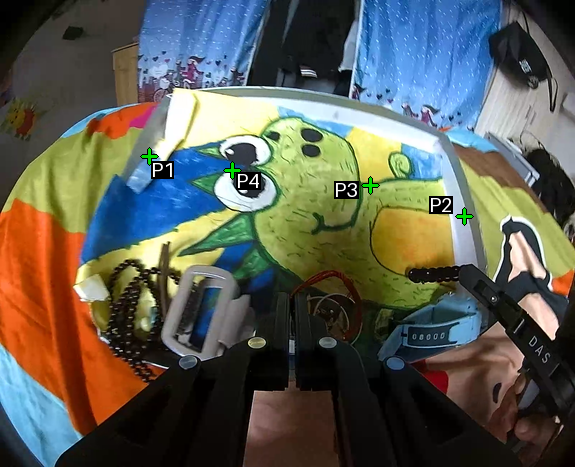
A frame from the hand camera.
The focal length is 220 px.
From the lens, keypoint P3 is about 21 centimetres away.
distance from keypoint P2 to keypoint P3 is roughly 13 centimetres
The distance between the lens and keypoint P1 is 17 centimetres.
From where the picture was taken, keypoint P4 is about 19 centimetres away.
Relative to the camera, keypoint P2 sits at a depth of 20 centimetres.
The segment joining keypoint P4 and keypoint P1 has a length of 9 centimetres.
